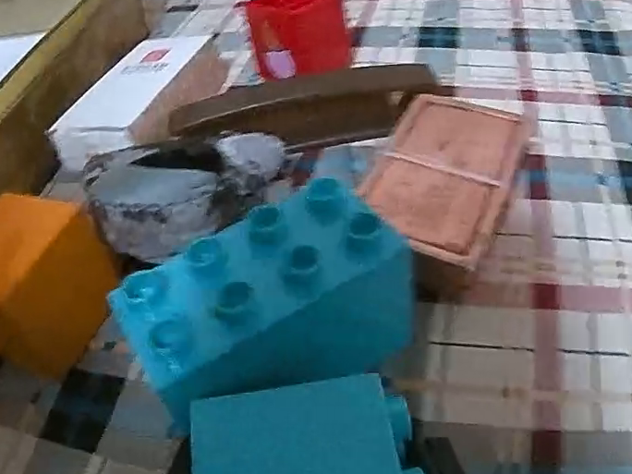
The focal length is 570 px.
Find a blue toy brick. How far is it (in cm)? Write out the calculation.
Pixel: (302, 291)
Endpoints: (146, 378), (405, 241)
Size in the image = √((405 - 146)² + (378 - 241)²) = 293 px
Real size ≈ 6.2 cm
Distance from the camera = focal length × real size / size in the image = 570 × 6.2 / 293 = 12.1 cm
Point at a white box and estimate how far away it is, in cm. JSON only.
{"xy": [127, 108], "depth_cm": 20.4}
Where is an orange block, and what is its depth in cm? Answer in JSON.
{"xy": [30, 274], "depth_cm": 13.8}
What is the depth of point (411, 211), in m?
0.158
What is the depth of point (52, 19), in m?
0.315
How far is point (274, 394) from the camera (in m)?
0.110
